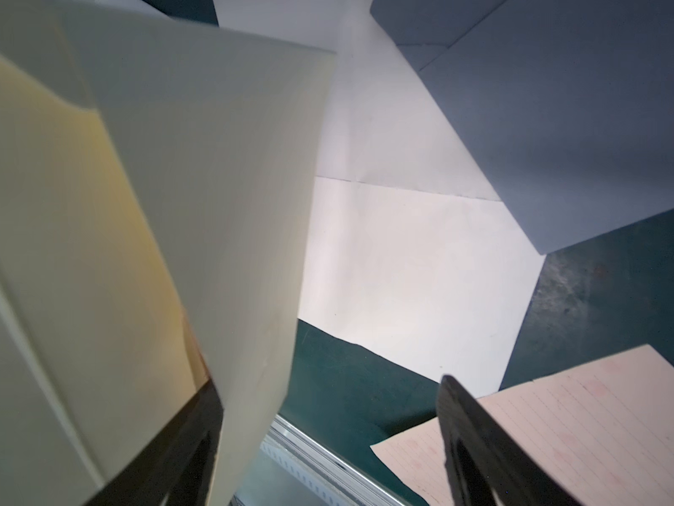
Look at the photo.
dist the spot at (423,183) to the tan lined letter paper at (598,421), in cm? Approx. 14.8 centimeters.
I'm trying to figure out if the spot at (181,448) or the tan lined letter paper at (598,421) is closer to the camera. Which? The spot at (181,448).
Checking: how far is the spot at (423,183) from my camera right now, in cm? Approx. 14.5 centimeters.
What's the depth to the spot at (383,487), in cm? Approx. 31.0 centimeters.
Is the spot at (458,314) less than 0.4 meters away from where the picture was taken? Yep.
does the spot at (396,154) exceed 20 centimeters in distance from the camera Nope.
